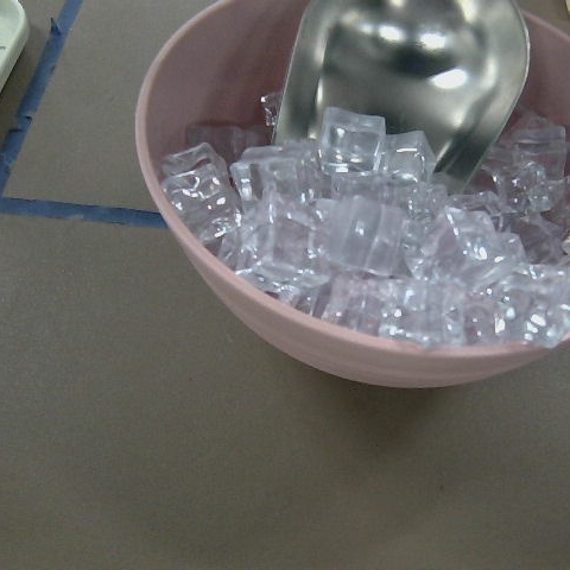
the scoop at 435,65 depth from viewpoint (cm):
25.6
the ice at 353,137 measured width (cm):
2.7
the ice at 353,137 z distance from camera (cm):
23.9
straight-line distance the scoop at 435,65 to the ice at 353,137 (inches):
2.2
